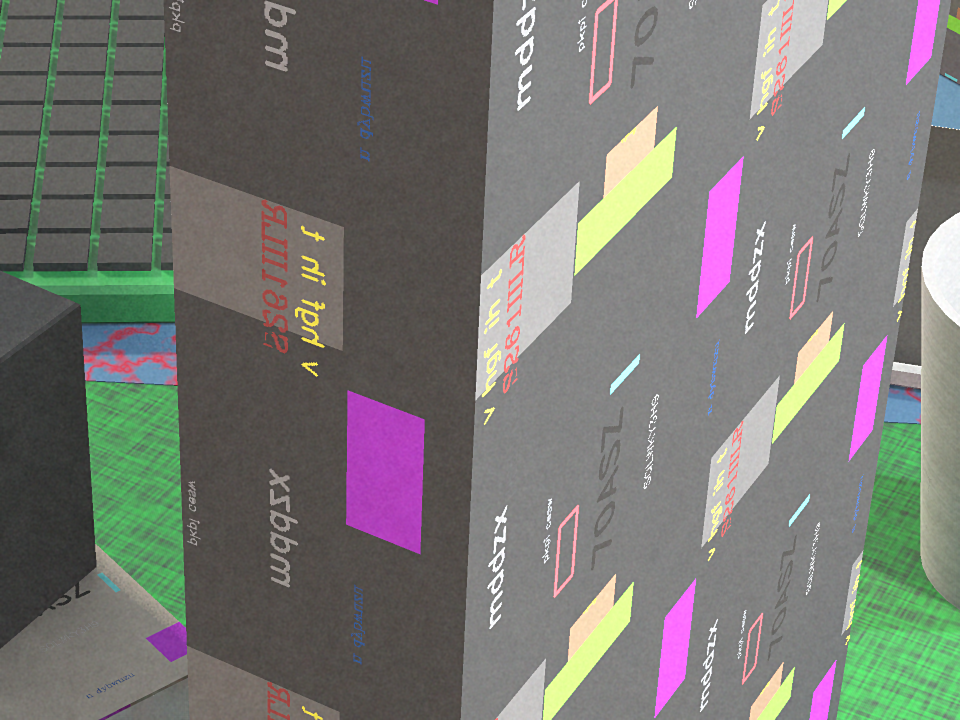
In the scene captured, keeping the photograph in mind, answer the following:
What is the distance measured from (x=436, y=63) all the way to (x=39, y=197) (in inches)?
19.22

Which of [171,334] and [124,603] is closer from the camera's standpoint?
[124,603]

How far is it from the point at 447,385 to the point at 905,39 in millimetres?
174

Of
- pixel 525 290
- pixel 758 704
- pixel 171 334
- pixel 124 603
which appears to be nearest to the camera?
pixel 525 290

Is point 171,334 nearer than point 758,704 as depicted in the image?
No

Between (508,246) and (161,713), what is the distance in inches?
11.24

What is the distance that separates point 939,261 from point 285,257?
327mm

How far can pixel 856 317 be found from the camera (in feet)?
1.850

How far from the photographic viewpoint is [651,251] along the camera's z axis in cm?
44.0

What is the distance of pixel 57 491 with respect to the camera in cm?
63.8

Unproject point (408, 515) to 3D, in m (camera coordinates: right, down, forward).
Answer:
(-0.011, 0.024, 0.414)

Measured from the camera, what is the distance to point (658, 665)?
20.43 inches

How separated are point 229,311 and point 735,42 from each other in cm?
9.8

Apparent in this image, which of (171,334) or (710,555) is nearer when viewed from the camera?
(710,555)

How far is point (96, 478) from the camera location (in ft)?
2.450

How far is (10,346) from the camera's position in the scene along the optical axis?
0.603 meters

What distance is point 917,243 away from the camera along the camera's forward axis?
843 millimetres

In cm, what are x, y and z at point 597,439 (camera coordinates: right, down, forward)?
(2.0, 1.3, 44.6)

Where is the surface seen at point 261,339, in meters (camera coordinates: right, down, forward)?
(-0.033, -0.003, 0.410)

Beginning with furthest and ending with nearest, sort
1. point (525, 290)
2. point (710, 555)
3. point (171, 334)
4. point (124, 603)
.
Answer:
1. point (171, 334)
2. point (124, 603)
3. point (710, 555)
4. point (525, 290)

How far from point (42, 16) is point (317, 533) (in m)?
0.532

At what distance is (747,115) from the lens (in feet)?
1.510

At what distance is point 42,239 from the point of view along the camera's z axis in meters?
0.811
